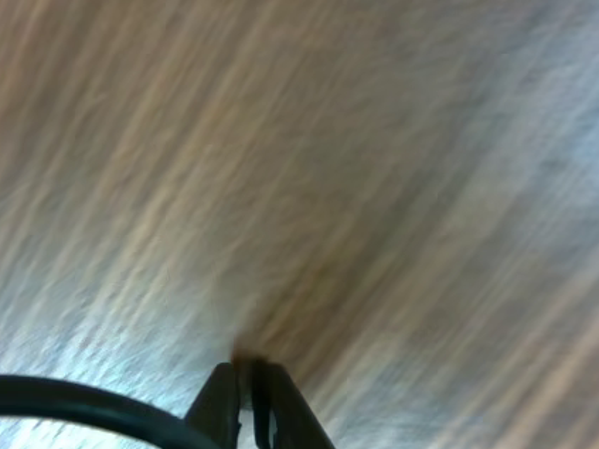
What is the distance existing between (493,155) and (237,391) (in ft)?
0.210

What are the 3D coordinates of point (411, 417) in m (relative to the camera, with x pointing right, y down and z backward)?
(0.022, 0.039, -0.096)

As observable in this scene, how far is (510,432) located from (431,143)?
59 millimetres

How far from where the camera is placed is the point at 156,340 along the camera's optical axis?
95 mm

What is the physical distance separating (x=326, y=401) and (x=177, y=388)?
3.1 cm

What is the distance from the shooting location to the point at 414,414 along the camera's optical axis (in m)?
0.095

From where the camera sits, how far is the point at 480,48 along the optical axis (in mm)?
84

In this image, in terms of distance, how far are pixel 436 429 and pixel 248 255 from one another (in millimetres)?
52

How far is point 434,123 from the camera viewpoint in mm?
86

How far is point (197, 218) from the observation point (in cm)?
9.0

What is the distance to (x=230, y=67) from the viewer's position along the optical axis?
8.5 centimetres

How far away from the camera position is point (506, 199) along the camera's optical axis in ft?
0.288

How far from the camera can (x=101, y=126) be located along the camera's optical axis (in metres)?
0.088

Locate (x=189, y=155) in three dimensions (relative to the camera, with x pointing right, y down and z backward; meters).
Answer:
(-0.022, -0.014, -0.088)

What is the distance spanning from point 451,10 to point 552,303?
0.186 feet

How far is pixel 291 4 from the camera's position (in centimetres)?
8.3

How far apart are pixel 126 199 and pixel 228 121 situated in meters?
0.026

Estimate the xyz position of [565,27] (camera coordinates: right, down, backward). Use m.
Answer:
(0.045, -0.034, -0.083)
